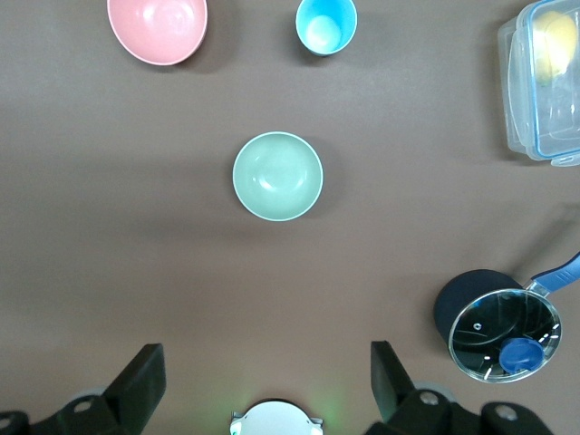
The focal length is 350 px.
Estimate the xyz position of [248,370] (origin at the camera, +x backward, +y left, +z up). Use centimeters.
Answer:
(-68.9, 8.6, -29.8)

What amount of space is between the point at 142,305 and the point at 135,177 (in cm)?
24.5

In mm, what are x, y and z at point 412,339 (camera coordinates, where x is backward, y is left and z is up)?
(-652, -225, -225)

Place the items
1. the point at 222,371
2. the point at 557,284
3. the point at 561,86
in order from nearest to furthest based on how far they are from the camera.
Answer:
the point at 561,86
the point at 557,284
the point at 222,371

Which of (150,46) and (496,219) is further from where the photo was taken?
(496,219)

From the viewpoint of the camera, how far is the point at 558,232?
0.58m

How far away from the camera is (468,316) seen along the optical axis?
0.56m

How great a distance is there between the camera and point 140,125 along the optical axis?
1.834 ft

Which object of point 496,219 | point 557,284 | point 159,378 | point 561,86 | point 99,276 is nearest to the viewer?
point 159,378

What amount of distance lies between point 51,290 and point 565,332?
3.130 feet

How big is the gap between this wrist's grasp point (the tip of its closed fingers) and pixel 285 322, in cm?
50.7

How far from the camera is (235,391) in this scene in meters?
0.70

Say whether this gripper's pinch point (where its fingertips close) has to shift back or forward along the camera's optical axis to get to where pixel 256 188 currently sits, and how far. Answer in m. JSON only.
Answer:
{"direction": "forward", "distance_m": 0.401}

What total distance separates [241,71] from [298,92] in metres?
0.09

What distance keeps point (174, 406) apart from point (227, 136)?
0.56 metres

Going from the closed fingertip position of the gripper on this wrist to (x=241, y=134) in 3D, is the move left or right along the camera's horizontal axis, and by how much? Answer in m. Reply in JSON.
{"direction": "left", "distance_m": 0.070}

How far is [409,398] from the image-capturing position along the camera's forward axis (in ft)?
0.36

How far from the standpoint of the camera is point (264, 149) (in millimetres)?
549

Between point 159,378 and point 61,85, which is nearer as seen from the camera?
point 159,378

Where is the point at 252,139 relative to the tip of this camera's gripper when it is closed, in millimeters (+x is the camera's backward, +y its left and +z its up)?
(-366, 49, 180)

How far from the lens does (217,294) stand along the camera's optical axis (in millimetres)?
642

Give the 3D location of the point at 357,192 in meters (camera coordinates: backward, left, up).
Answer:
(-0.578, -0.107, 0.043)

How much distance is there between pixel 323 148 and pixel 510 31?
30.2 centimetres

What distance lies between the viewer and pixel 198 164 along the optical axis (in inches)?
22.65

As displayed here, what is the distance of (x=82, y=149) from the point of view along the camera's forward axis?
574 mm

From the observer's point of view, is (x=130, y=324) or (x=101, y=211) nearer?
(x=101, y=211)
